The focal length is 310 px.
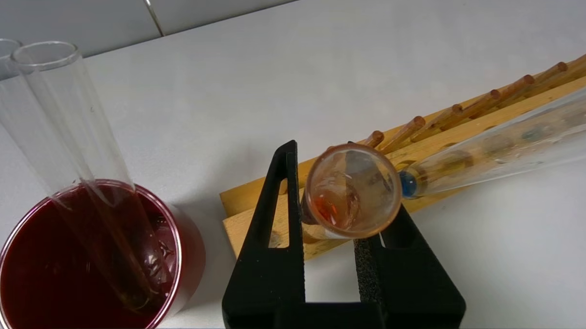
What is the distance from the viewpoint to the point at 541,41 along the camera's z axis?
0.31 m

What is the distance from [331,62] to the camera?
28.6 cm

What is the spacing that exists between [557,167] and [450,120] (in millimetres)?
164

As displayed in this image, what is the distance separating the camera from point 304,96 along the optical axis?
27.5cm

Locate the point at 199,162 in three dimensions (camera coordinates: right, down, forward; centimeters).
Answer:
(-7.6, -0.2, 25.3)

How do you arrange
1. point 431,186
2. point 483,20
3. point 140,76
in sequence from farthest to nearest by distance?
point 483,20 → point 140,76 → point 431,186

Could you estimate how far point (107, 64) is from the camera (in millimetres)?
269

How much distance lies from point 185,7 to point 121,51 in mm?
70

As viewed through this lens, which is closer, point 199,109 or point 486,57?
point 199,109

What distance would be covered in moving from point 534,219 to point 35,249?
35.1cm

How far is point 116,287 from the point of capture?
7.74 inches

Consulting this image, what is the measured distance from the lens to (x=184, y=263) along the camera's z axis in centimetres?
15.2

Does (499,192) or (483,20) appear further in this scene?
(483,20)

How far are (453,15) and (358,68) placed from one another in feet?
0.41

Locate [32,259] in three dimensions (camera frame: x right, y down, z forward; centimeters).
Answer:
(-12.8, 4.7, 15.2)

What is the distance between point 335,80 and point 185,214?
0.561 feet

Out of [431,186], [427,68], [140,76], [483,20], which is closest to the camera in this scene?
[431,186]

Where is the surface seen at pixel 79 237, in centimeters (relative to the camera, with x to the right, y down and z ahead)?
(-11.7, 4.0, 17.0)

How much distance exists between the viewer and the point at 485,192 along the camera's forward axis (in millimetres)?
266

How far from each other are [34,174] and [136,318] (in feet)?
0.47

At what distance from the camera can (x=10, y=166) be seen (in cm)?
24.3

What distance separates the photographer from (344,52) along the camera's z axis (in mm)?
290

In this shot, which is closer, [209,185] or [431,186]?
[431,186]
